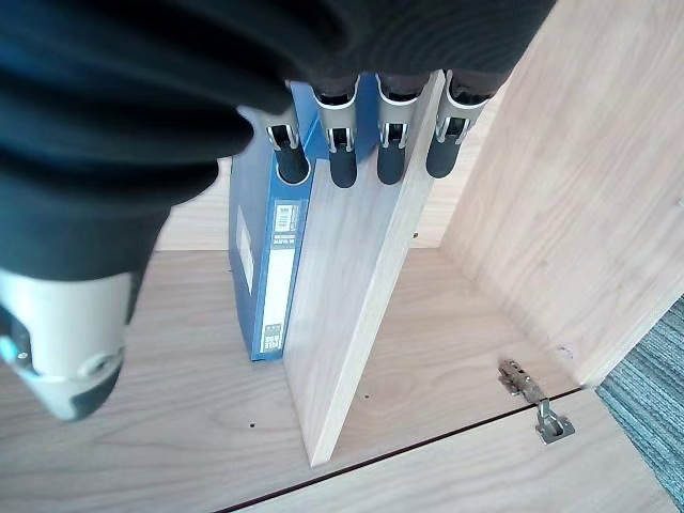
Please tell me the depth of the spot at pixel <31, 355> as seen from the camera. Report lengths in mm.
Roughly 72mm.
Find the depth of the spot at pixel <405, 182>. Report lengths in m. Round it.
Around 0.15m.
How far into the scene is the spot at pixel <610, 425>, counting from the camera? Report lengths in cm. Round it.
About 38cm from the camera.
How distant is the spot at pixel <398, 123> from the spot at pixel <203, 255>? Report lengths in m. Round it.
Just about 0.43m.
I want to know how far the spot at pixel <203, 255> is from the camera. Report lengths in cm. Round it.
Depth: 50cm.
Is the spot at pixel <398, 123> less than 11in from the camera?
yes
